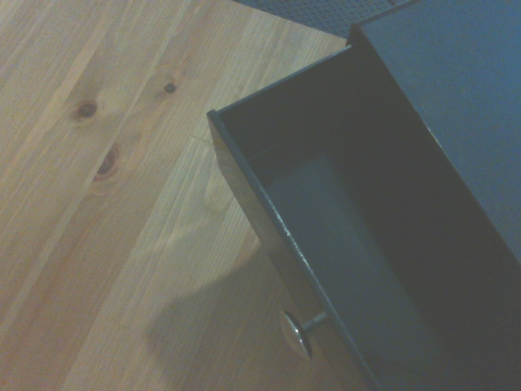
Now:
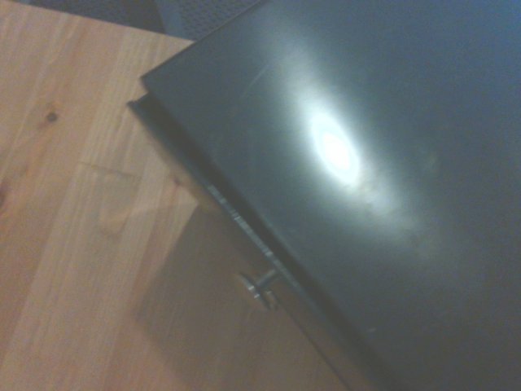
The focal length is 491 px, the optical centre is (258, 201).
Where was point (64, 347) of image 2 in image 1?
[157, 319]
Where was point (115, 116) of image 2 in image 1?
[232, 95]
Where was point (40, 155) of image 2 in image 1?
[154, 123]
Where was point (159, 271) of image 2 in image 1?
[260, 257]
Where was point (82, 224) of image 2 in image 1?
[188, 198]
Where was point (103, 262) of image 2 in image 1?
[205, 239]
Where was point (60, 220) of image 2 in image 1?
[167, 190]
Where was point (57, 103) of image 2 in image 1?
[176, 74]
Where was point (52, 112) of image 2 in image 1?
[171, 83]
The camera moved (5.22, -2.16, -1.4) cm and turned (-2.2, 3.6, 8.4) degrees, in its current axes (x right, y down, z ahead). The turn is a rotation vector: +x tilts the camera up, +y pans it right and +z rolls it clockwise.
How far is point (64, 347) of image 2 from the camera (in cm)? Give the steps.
Same point in image 1: (157, 319)
Lens distortion: small
Corrected for the turn = (157, 319) rotated by (2.2, -3.6, -8.4) degrees = (143, 317)
Shift in x = 143 - 64 = 79 px
Pixels from centre = 143 - 258 = -115 px
Depth = (focal length * move right - pixels from centre * move ahead) / shift = (491 * 5.22 - (-115) * (-1.4)) / 79 = (2563.02 - 161) / 79 = 2402.02 / 79 = 30.4 cm
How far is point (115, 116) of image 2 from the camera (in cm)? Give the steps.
Same point in image 1: (232, 95)
Lens distortion: small
Corrected for the turn = (232, 95) rotated by (2.2, -3.6, -8.4) degrees = (184, 82)
Shift in x = 184 - 115 = 69 px
Pixels from centre = 184 - 258 = -74 px
Depth = (focal length * move right - pixels from centre * move ahead) / shift = (491 * 5.22 - (-74) * (-1.4)) / 69 = (2563.02 - 103.6) / 69 = 2459.42 / 69 = 35.6 cm
